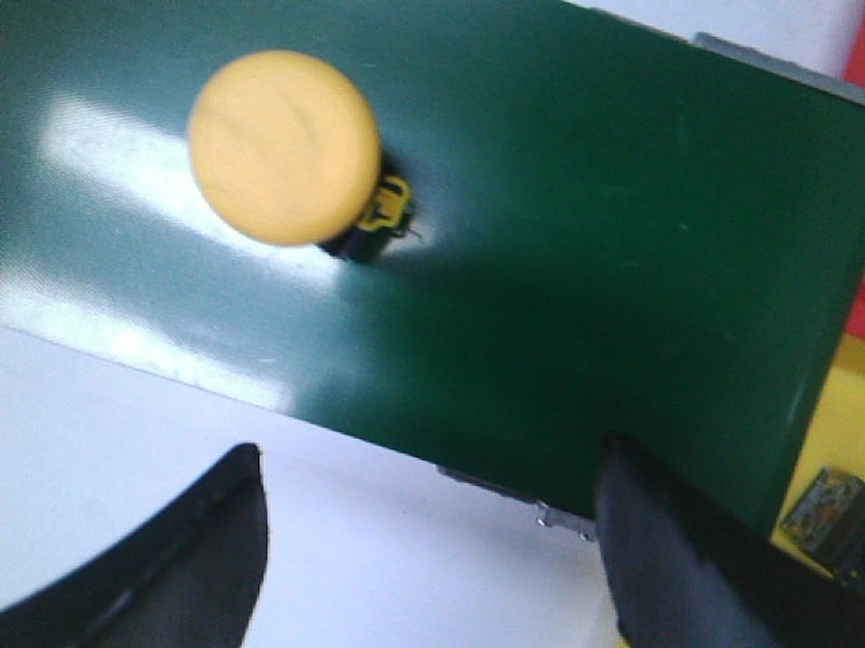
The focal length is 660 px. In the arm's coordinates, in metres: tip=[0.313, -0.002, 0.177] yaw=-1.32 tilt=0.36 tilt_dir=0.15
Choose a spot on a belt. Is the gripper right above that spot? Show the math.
Belt: at (568, 270)
Where the gripper would land: (431, 410)
Error right in the image ≈ 0.044 m
Error up in the image ≈ 0.042 m
Image right, in the arm's axes = (cos(yaw), sin(yaw)) = (cos(-1.32), sin(-1.32)) = (0.248, -0.969)
Image up, in the arm's axes = (-sin(yaw), cos(yaw)) = (0.969, 0.248)
Move = error right × image right + error up × image up = 0.044 × (0.248, -0.969) + 0.042 × (0.969, 0.248) = (0.052, -0.032) m
Target = tip + move = (0.313, -0.002) + (0.052, -0.032) = (0.365, -0.034) m
Distance to move = √(0.052² + (-0.032)²) = 0.061 m
Lined up (within 0.02 m)? 0.061 ≥ 0.02, so no
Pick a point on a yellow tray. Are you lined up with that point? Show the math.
Yellow tray: at (837, 420)
Where the gripper would land: (431, 410)
Error right in the image ≈ 0.172 m
Error up in the image ≈ -0.019 m
Image right, in the arm's axes = (cos(yaw), sin(yaw)) = (cos(-1.32), sin(-1.32)) = (0.248, -0.969)
Image up, in the arm's axes = (-sin(yaw), cos(yaw)) = (0.969, 0.248)
Move = error right × image right + error up × image up = 0.172 × (0.248, -0.969) + (-0.019) × (0.969, 0.248) = (0.024, -0.171) m
Target = tip + move = (0.313, -0.002) + (0.024, -0.171) = (0.337, -0.173) m
Distance to move = √(0.024² + (-0.171)²) = 0.173 m
Lined up (within 0.02 m)? 0.173 ≥ 0.02, so no
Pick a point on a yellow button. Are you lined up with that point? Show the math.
Yellow button: at (281, 147)
Where the gripper would land: (431, 410)
Error right in the image ≈ -0.032 m
Error up in the image ≈ 0.066 m
Image right, in the arm's axes = (cos(yaw), sin(yaw)) = (cos(-1.32), sin(-1.32)) = (0.248, -0.969)
Image up, in the arm's axes = (-sin(yaw), cos(yaw)) = (0.969, 0.248)
Move = error right × image right + error up × image up = -0.032 × (0.248, -0.969) + 0.066 × (0.969, 0.248) = (0.056, 0.047) m
Target = tip + move = (0.313, -0.002) + (0.056, 0.047) = (0.369, 0.045) m
Distance to move = √(0.056² + 0.047²) = 0.073 m
Lined up (within 0.02 m)? 0.073 ≥ 0.02, so no
